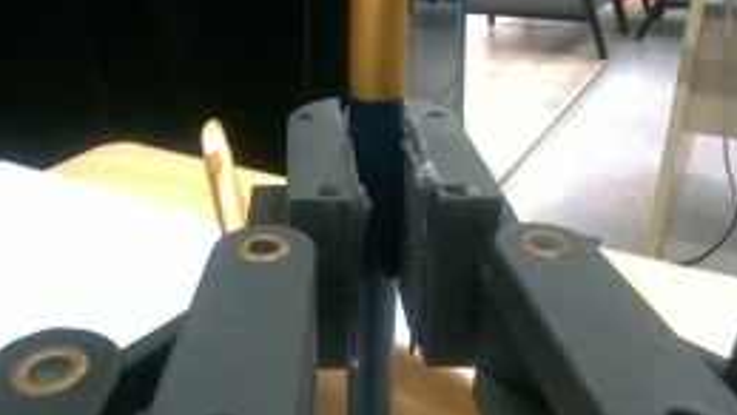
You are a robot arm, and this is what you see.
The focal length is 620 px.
shallower of the orange-tipped pencil at (x=223, y=174) and the upright pen at (x=379, y=4) ... The upright pen
pixel (x=348, y=214) observed depth ... 0.08 m
distance from camera to pixel (x=485, y=208) ... 0.08 m
pixel (x=254, y=157) camera range ... 1.44 m
camera proximity pixel (x=160, y=83) vs pixel (x=581, y=368) ... Pixel (x=581, y=368)
spatial distance the upright pen at (x=379, y=4) to pixel (x=348, y=214) ... 0.03 m
pixel (x=465, y=351) camera depth ... 0.09 m
pixel (x=189, y=69) camera range ... 1.35 m
